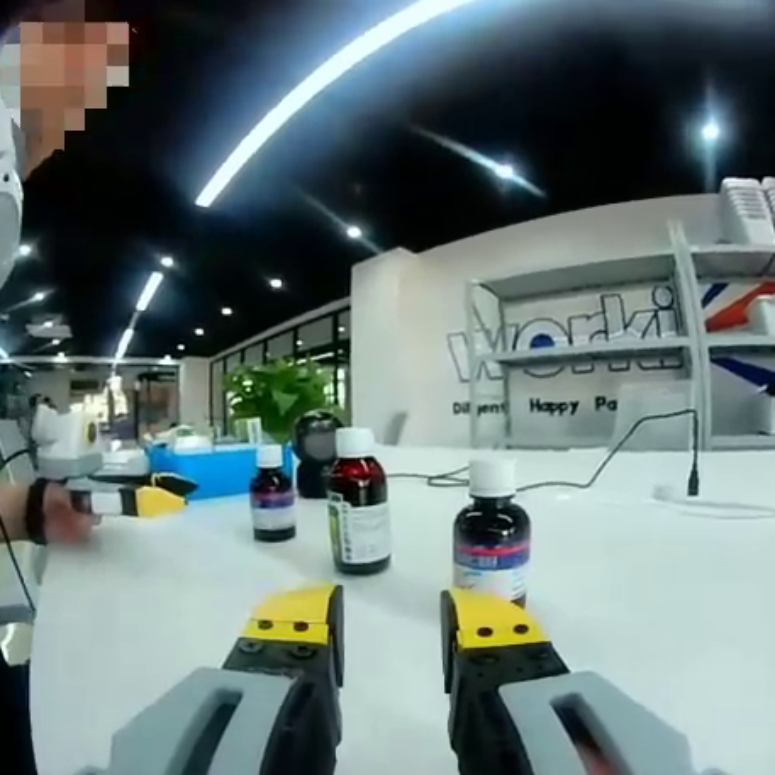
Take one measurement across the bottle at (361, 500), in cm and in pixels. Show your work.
True size ≈ 4.3 cm
Edge pixels: (329, 503), (385, 498)
Size in pixels = √((385 - 329)² + (503 - 498)²) = 56 px
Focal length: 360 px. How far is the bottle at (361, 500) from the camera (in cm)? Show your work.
Distance = focal length · true size / size in pixels = 360 · 4.3 / 56 = 27.6 cm
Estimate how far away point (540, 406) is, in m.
2.642
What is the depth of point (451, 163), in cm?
221.6
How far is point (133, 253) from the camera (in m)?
2.818
